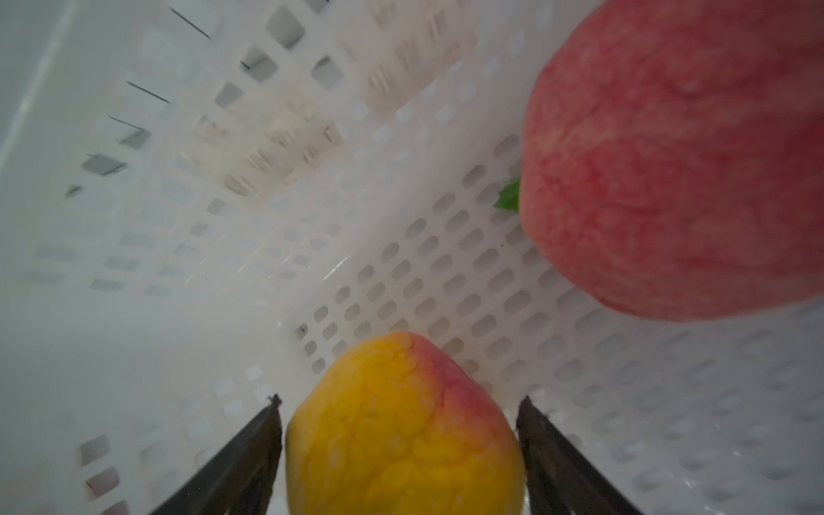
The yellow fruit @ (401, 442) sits seven centimetres from the camera.
